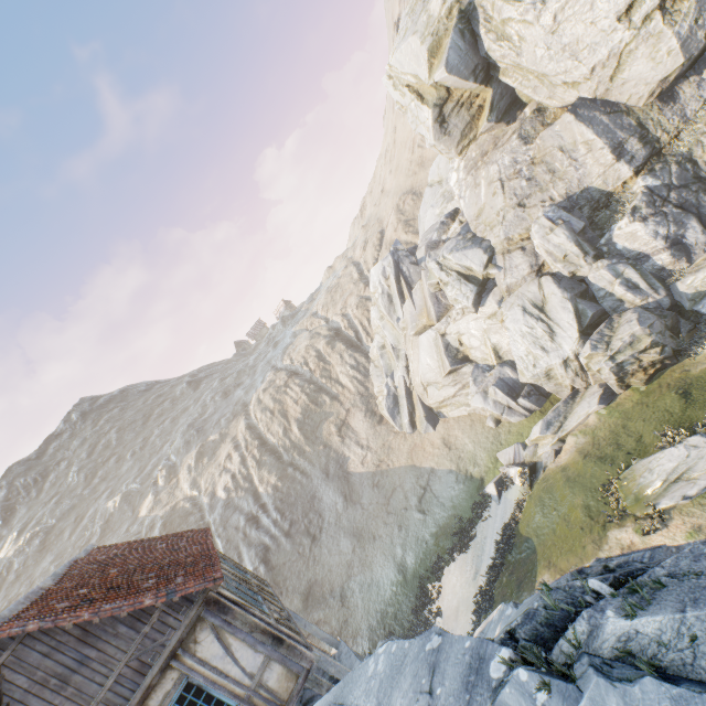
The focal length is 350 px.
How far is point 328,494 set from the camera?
32.2 metres

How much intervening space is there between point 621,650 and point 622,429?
14537 mm

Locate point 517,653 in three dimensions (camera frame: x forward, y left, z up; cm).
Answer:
(474, -222, -404)

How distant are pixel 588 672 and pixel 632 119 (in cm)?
2360

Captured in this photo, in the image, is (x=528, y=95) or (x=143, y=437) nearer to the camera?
(x=528, y=95)

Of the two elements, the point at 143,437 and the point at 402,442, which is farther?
the point at 143,437

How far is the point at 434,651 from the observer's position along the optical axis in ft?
18.3

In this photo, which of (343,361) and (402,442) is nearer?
(402,442)

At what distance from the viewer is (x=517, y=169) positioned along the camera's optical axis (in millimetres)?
22234

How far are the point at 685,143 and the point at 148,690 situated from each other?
89.4 feet

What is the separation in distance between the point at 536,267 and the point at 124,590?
23658mm

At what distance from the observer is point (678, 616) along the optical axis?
3.52 m

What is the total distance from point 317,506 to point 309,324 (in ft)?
107

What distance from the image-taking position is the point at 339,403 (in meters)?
39.3

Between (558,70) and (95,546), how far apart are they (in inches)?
1188

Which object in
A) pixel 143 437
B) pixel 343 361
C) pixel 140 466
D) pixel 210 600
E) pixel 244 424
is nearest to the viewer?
pixel 210 600

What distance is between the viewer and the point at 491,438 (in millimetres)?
23141

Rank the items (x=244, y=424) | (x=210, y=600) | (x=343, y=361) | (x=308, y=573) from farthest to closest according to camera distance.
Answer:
(x=244, y=424), (x=343, y=361), (x=308, y=573), (x=210, y=600)

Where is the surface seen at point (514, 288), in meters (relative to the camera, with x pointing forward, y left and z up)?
(22.70, -10.39, 4.15)

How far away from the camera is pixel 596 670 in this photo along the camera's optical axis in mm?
3785

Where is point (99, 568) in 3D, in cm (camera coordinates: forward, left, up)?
(964, 691, -589)

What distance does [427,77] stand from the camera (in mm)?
23109

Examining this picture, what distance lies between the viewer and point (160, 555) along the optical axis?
1042cm
